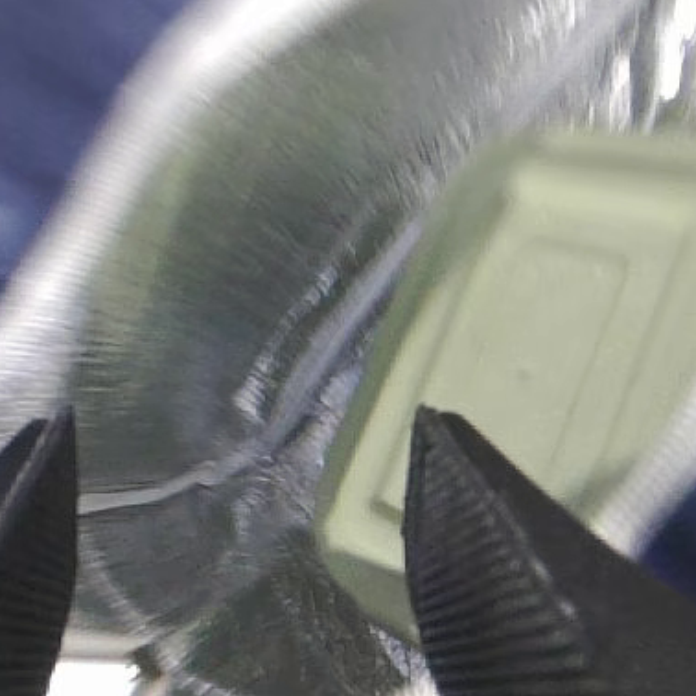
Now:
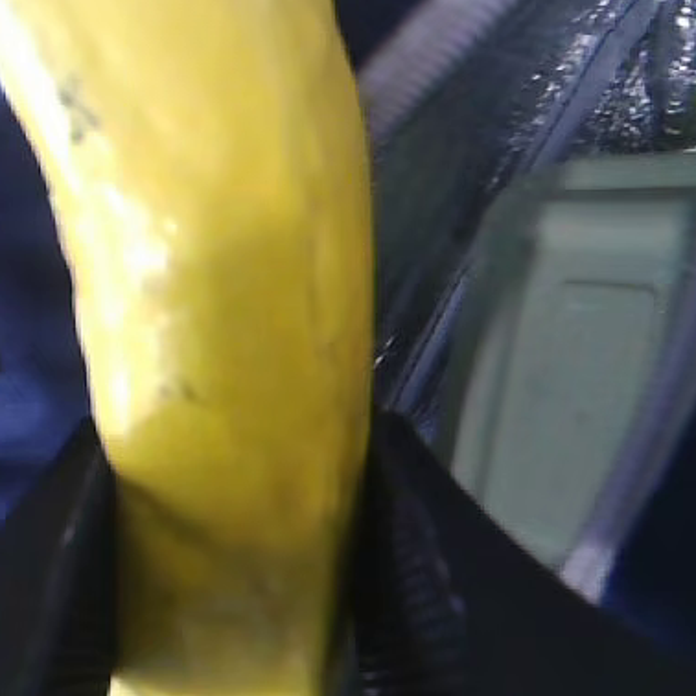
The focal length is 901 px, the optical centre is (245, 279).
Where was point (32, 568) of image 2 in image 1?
on the gripper
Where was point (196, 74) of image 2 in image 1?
out of view
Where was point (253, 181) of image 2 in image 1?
out of view
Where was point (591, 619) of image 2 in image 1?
on the gripper
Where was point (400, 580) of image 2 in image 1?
on the gripper
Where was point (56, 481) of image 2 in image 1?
on the gripper
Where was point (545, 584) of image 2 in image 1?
on the gripper
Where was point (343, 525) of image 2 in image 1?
on the gripper
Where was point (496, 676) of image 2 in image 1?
on the gripper
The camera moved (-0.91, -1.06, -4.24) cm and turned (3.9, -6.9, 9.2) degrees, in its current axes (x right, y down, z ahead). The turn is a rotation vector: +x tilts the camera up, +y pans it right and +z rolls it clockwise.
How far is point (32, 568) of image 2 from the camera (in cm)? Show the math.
Match in image 1: it moves with the camera, so can't triangulate
Depth ≈ 8.1 cm
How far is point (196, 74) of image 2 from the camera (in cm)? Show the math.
Match in image 1: out of view, so can't triangulate
Depth ≈ 8.0 cm
